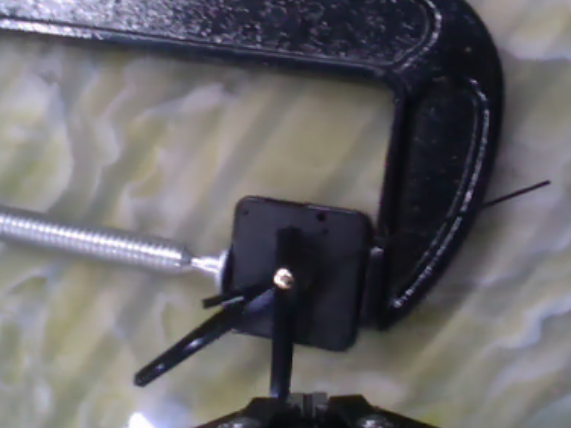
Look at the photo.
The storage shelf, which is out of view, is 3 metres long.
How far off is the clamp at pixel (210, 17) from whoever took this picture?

27.0 centimetres

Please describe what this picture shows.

A black C-clamp with a silver screw grips a square black clock mechanism with hands, above a marbled green and white surface.

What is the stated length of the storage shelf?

The storage shelf is 3 metres long.

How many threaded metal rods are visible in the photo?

One rod

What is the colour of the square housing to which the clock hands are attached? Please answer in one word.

Black

